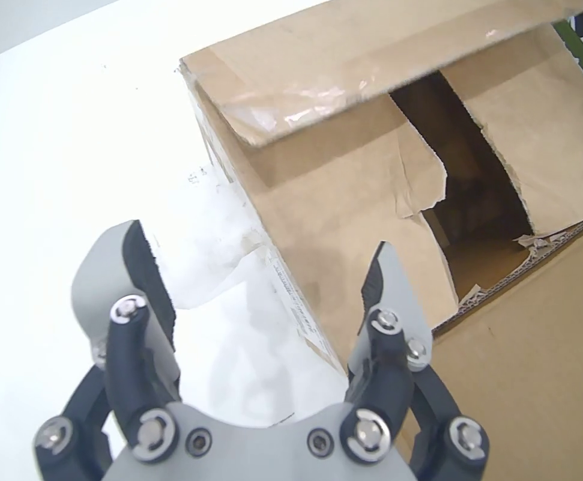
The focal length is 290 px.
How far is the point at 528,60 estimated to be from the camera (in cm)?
23.2

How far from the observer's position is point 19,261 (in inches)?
11.30

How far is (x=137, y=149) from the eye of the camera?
33.0cm

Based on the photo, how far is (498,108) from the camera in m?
0.225

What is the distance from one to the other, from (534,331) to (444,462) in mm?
161

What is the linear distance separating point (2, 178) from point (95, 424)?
0.391 meters

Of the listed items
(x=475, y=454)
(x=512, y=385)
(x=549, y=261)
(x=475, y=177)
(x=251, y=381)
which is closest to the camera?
(x=475, y=454)

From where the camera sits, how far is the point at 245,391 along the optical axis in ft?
1.020

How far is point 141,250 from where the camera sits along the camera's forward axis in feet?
0.328

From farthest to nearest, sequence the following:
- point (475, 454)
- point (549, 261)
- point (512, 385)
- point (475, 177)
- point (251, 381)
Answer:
point (475, 177) → point (251, 381) → point (549, 261) → point (512, 385) → point (475, 454)

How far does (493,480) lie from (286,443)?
168mm

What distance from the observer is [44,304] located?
28.6 centimetres

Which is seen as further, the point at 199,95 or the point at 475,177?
the point at 475,177

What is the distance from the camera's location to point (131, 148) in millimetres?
329

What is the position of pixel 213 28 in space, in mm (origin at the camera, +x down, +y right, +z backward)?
(-286, -104, -367)

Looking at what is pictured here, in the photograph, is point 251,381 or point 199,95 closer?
point 199,95

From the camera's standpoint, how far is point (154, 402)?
6.3 centimetres

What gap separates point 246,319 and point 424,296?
0.199 metres

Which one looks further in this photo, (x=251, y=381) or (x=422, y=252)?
(x=251, y=381)

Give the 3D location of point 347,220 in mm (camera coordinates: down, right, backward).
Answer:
(-13, 35, -185)

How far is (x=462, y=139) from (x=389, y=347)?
400mm

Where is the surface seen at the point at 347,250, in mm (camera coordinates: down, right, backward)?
(6, 35, -182)

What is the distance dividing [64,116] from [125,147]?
90 mm
